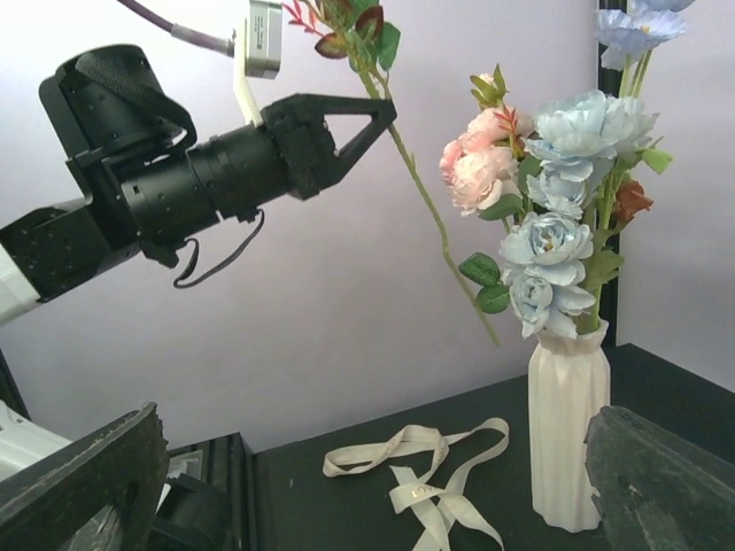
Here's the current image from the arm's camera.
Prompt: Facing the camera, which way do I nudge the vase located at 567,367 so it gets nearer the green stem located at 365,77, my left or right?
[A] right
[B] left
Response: A

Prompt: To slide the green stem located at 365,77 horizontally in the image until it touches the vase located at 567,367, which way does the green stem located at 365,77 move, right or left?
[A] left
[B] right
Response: B

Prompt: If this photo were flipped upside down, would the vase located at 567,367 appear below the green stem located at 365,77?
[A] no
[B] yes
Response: A

